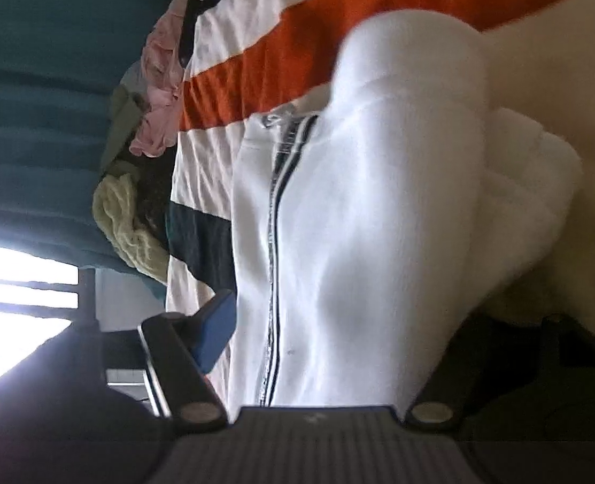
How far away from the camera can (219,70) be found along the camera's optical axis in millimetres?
462

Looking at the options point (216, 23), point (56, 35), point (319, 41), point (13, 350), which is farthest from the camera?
point (13, 350)

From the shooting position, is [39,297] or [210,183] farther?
[39,297]

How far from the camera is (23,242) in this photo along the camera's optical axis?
142.9cm

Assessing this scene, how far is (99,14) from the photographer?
1.471 metres

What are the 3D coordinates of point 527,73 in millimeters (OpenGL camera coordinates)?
(77, 56, -110)

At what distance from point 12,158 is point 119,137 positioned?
567 millimetres

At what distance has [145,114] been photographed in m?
1.277

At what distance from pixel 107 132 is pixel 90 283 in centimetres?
71.0

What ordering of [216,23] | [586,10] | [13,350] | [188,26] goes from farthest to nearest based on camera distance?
[13,350], [188,26], [216,23], [586,10]

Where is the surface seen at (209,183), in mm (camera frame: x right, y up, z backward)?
(-111, 73, -491)

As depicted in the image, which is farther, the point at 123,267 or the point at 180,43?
the point at 123,267

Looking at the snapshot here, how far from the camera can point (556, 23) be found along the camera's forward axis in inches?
3.77

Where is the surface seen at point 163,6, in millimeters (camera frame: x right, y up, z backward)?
(-654, 1096, -1583)

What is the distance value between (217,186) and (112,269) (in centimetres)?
132.8

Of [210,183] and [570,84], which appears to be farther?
[210,183]

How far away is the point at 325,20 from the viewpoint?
23.5 cm

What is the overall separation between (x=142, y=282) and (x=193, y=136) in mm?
1344

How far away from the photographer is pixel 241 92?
0.400 meters

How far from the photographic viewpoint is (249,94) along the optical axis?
0.375 m

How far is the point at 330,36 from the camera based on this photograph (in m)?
0.229

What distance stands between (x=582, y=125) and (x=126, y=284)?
6.049 ft

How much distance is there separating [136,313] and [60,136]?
86.3 centimetres
